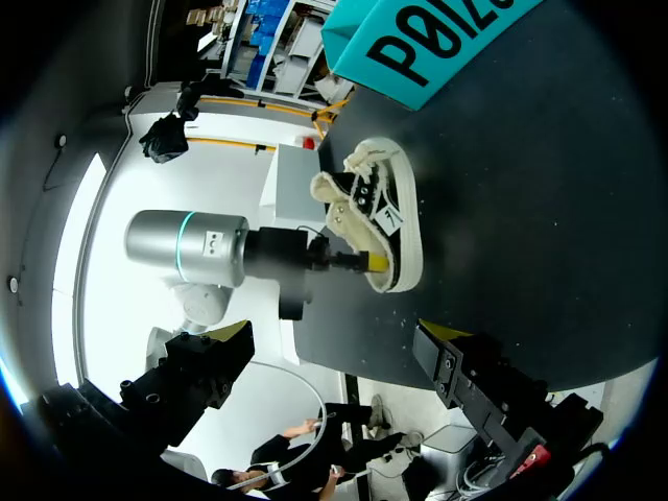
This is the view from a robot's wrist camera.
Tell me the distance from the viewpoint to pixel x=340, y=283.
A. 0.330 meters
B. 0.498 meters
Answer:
B. 0.498 meters
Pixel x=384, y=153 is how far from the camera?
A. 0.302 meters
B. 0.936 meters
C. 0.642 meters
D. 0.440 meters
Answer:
A. 0.302 meters
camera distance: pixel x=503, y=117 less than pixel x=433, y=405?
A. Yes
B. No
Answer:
A. Yes
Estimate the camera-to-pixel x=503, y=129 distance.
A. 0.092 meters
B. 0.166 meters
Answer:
B. 0.166 meters
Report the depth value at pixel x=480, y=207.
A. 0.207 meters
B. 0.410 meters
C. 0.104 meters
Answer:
A. 0.207 meters
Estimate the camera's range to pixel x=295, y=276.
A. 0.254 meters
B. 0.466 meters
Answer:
A. 0.254 meters
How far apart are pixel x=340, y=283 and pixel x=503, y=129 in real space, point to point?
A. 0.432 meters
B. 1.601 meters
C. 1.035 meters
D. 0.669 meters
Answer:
A. 0.432 meters
